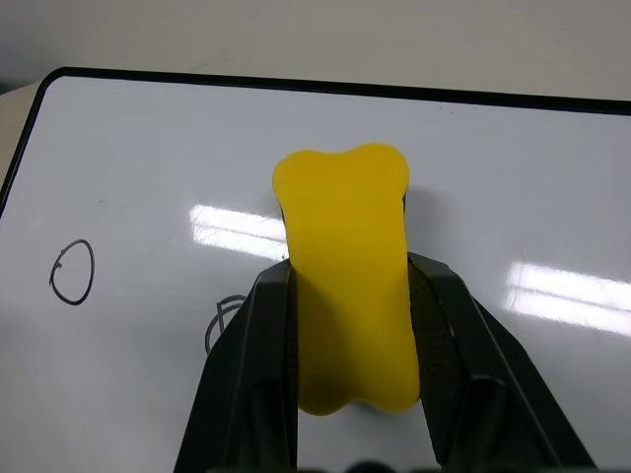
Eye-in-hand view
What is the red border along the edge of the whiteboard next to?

The border is black, not red.

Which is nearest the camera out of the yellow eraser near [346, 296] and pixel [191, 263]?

yellow eraser near [346, 296]

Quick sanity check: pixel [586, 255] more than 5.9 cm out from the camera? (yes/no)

Yes.

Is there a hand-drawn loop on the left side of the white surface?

Yes, a dark loop is drawn on the left side.

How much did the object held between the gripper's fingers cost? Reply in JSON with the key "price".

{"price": "can't tell from the photo"}

